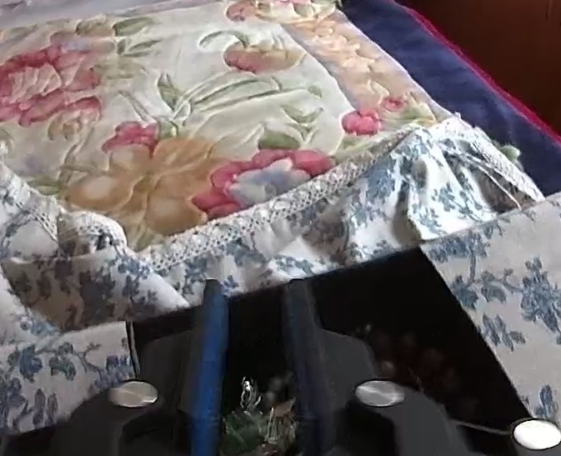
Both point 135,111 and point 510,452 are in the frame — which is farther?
point 135,111

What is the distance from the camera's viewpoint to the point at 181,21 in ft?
3.608

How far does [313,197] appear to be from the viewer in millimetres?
676

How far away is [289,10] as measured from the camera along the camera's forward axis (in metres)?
1.157

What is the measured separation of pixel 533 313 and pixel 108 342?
225 mm

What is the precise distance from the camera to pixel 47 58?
0.973m

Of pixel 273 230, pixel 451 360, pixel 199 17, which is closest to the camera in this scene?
pixel 451 360

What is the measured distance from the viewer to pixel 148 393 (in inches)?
3.12

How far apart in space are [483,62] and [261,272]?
4.302 ft

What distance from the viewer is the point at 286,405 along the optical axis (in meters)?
0.202

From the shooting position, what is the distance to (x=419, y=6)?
5.616 ft

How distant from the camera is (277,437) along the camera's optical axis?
0.642ft

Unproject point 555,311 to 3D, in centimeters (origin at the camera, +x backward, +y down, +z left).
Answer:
(-25.9, 5.1, -15.6)

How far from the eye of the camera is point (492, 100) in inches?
35.92

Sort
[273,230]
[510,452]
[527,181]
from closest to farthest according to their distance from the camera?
[510,452] → [273,230] → [527,181]

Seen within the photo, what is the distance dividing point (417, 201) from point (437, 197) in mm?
46

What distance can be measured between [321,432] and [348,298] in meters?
0.141

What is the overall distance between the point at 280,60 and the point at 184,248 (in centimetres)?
52.7

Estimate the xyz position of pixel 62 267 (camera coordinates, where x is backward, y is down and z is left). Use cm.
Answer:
(-54.4, 4.9, 24.5)

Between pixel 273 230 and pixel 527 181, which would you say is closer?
pixel 273 230

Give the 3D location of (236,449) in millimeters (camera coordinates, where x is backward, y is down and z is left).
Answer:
(-192, 90, 17)

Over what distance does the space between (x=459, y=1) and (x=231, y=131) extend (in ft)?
3.805

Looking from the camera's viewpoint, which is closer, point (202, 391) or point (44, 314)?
point (202, 391)
